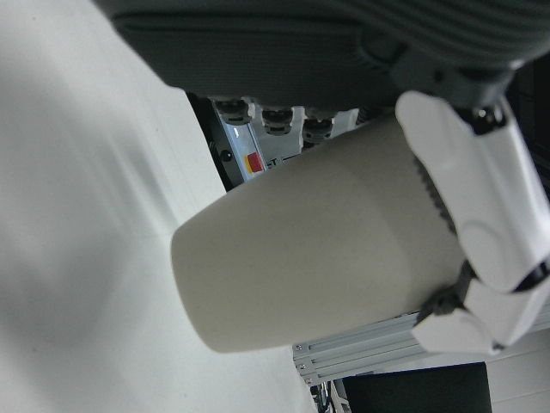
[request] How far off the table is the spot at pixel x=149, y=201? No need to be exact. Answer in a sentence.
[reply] Measured up from the table, the spot at pixel x=149, y=201 is at 0 millimetres.
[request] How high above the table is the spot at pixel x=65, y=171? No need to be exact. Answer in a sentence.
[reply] Relative to the table, the height of the spot at pixel x=65, y=171 is 0 millimetres.
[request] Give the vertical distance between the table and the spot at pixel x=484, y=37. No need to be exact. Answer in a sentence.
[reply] Measured up from the table, the spot at pixel x=484, y=37 is at 150 millimetres.
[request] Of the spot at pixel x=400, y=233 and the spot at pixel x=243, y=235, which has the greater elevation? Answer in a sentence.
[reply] Of the spot at pixel x=400, y=233 and the spot at pixel x=243, y=235, the spot at pixel x=400, y=233 is higher.
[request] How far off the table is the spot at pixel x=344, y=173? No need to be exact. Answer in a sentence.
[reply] The spot at pixel x=344, y=173 is 128 millimetres above the table.
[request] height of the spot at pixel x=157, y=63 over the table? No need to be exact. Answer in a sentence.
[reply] Relative to the table, the height of the spot at pixel x=157, y=63 is 95 millimetres.
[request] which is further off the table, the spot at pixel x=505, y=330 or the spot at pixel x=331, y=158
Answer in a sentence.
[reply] Of the spot at pixel x=505, y=330 and the spot at pixel x=331, y=158, the spot at pixel x=505, y=330 is higher.
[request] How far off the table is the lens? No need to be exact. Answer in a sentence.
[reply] The camera is 123 millimetres above the table.
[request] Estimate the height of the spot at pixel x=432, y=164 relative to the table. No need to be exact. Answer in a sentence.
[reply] The spot at pixel x=432, y=164 is 144 millimetres above the table.
